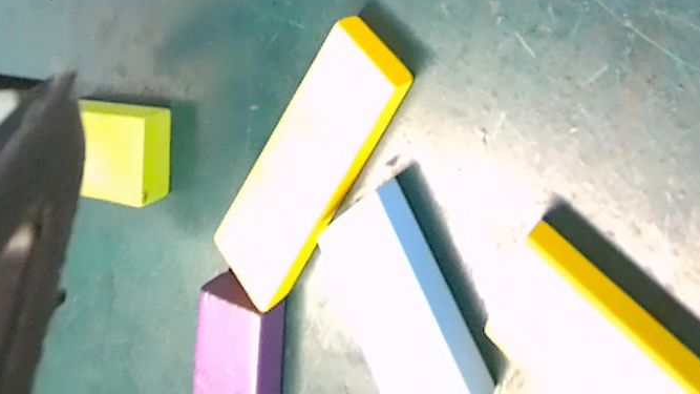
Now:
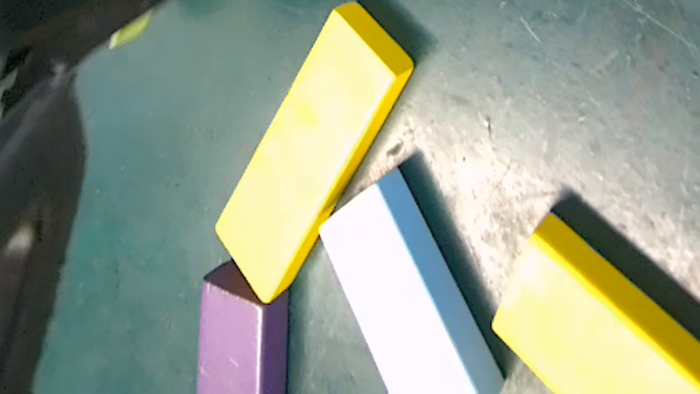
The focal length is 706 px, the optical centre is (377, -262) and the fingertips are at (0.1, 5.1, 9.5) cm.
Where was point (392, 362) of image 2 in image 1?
[386, 371]
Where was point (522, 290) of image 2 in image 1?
[514, 297]
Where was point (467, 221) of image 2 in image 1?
[461, 231]
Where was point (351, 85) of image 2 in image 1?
[351, 97]
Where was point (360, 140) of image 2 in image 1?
[359, 150]
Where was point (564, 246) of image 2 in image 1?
[556, 252]
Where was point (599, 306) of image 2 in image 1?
[592, 310]
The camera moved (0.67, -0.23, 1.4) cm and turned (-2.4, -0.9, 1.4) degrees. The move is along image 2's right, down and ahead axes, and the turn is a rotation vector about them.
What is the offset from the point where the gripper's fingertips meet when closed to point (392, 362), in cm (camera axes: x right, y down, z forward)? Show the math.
Match in image 1: (386, 371)
Lens distortion: small
Corrected for the turn = (386, 371) rotated by (2.4, 0.9, -1.4) degrees = (411, 319)
Shift in y = 319 − 362 = -43 px
Pixels from centre = 319 − (-262) = 581 px
Depth = (focal length × move down − pixels from centre × move ahead) ÷ shift = (706 × (-0.23) − 581 × 1.4) ÷ (-43) = (-162.38 − 813.4) ÷ (-43) = -975.78 ÷ (-43) = 22.7 cm
Right of the camera ≈ 0.5 cm
Down from the camera ≈ 18.7 cm
Offset = (right, down, depth) − fingertips = (0.5, 18.7, 22.7) − (0.1, 5.1, 9.5) = (0.4, 13.6, 13.2) cm
Between the fingers? no
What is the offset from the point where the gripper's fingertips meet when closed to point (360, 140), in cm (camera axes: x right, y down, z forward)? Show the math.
Match in image 1: (359, 150)
Lens distortion: small
Corrected for the turn = (359, 150) rotated by (2.4, 0.9, -1.4) degrees = (380, 111)
Shift in y = 111 − 140 = -29 px
Pixels from centre = 111 − (-262) = 373 px
Depth = (focal length × move down − pixels from centre × move ahead) ÷ shift = (706 × (-0.23) − 373 × 1.4) ÷ (-29) = (-162.38 − 522.2) ÷ (-29) = -684.58 ÷ (-29) = 23.6 cm
Right of the camera ≈ -0.6 cm
Down from the camera ≈ 12.5 cm
Offset = (right, down, depth) − fingertips = (-0.6, 12.5, 23.6) − (0.1, 5.1, 9.5) = (-0.7, 7.4, 14.1) cm
Between the fingers? no
